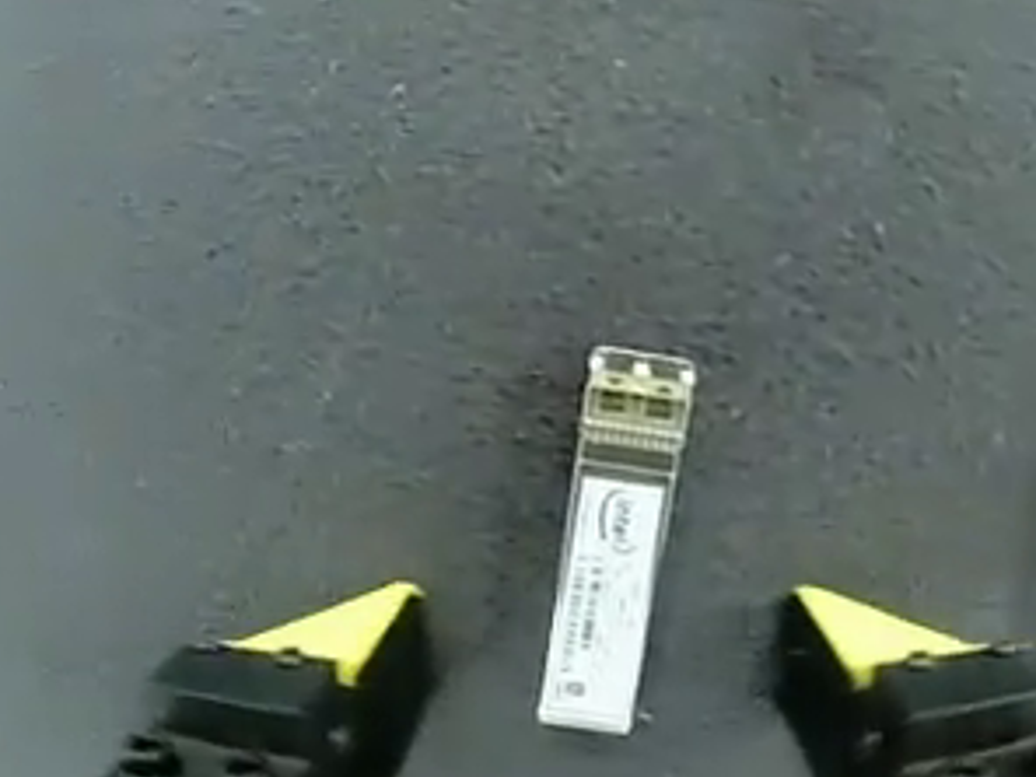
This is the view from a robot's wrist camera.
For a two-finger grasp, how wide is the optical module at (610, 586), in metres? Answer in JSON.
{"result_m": 0.013}

